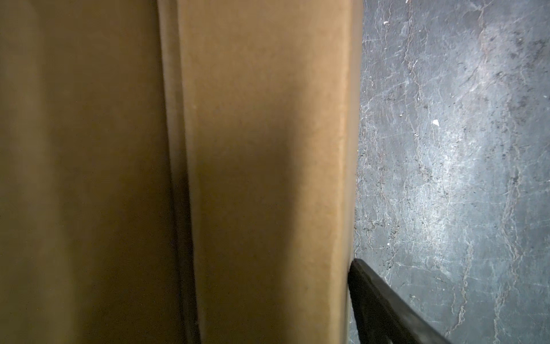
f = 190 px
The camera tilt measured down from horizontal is 67 degrees.
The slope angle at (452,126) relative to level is 0 degrees.
